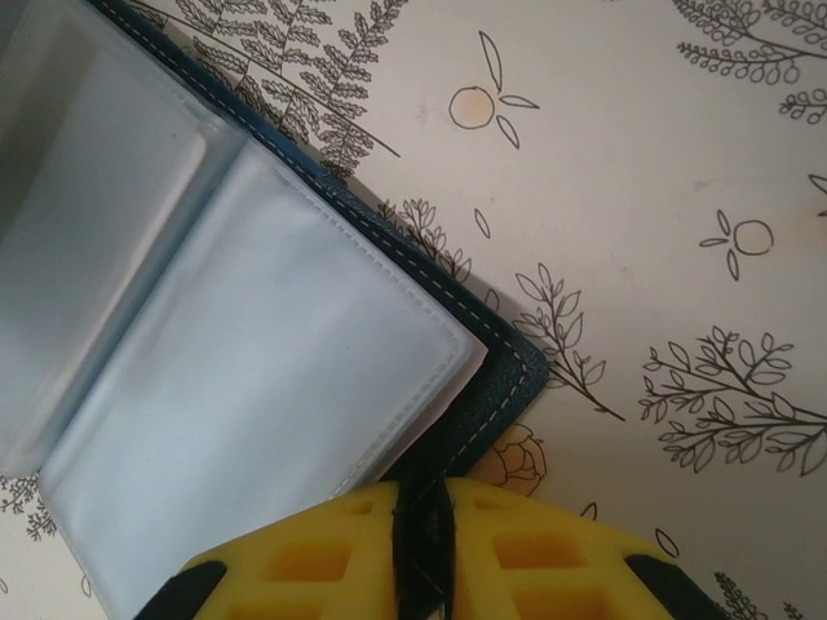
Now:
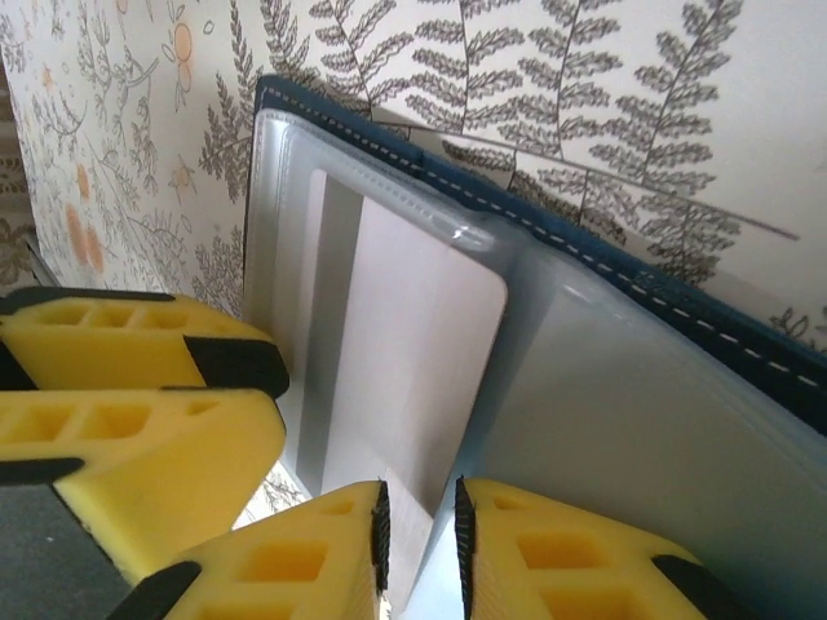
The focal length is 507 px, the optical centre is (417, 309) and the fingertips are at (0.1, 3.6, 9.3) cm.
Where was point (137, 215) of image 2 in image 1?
out of view
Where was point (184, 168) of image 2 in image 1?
out of view
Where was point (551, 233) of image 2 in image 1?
[268, 138]
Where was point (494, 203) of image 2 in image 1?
[230, 107]
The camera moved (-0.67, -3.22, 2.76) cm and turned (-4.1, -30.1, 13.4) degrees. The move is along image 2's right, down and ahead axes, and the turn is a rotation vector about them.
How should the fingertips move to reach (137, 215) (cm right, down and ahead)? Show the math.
Match in image 1: out of view, so can't triangulate
Estimated depth: about 22.7 cm
Right of the camera: about -12.7 cm
Down from the camera: about -4.3 cm
Offset = (right, down, depth) - fingertips = (-12.7, -4.3, 22.7) - (0.1, 3.6, 9.3) = (-12.8, -7.9, 13.4) cm
Between the fingers? no
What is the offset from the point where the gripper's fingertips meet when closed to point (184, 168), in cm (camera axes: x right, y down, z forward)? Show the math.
Match in image 1: out of view, so can't triangulate
Estimated depth: about 17.8 cm
Right of the camera = (x - centre x) * depth / focal length = (184 - 417) * 17.8 / 507 = -8.2 cm
Down from the camera = (y - centre y) * depth / focal length = (168 - 309) * 17.8 / 507 = -5.0 cm
Offset = (right, down, depth) - fingertips = (-8.2, -5.0, 17.8) - (0.1, 3.6, 9.3) = (-8.3, -8.6, 8.5) cm
Between the fingers? no
